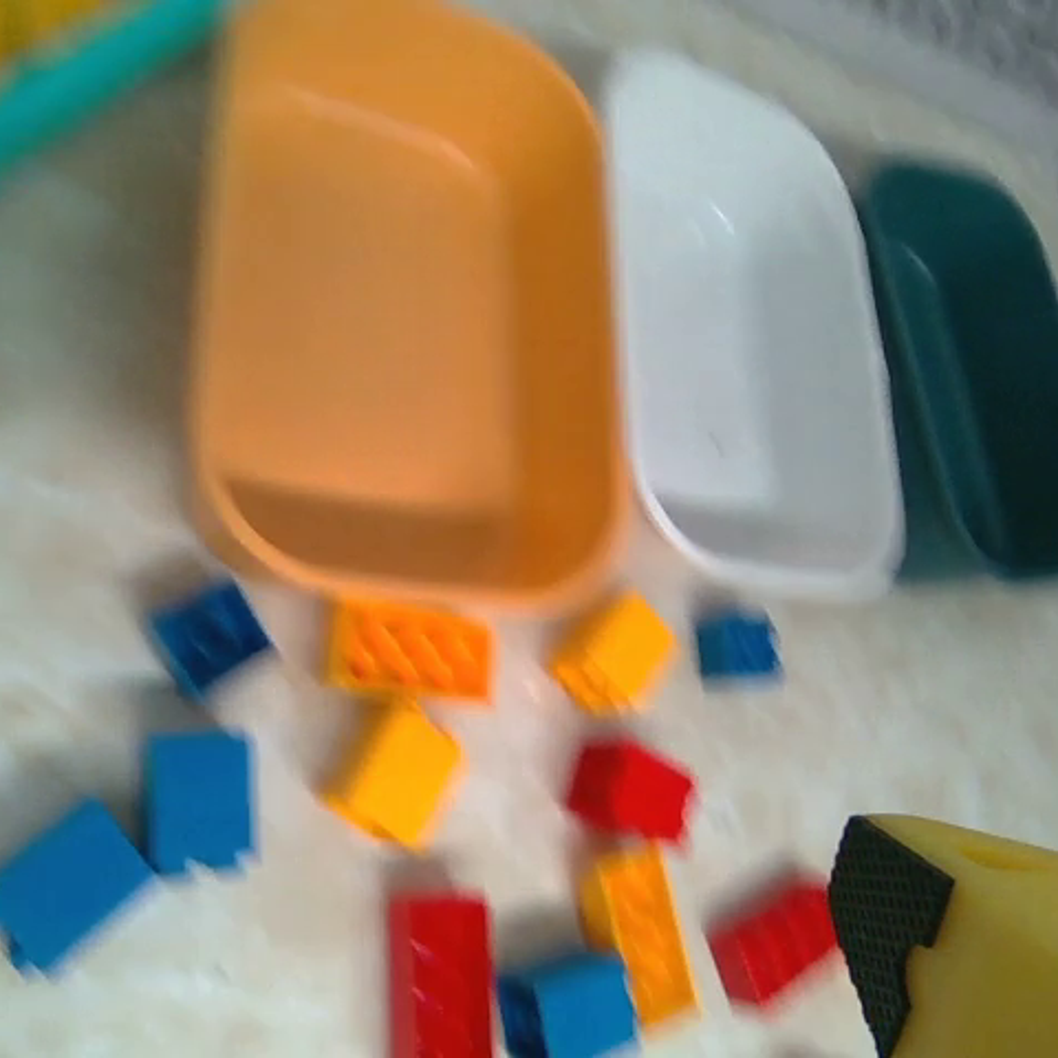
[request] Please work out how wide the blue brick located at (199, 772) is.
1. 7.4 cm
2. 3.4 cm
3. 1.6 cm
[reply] 2
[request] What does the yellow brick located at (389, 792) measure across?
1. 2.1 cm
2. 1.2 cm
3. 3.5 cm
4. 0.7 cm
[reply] 3
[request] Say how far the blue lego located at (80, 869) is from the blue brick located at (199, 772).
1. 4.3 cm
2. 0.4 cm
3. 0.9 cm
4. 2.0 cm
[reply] 1
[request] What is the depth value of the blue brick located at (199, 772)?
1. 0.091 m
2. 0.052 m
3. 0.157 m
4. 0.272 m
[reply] 4
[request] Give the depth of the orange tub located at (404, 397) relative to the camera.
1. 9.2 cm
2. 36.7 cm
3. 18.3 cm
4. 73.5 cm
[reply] 2
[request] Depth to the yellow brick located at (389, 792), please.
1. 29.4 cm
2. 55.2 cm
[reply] 1
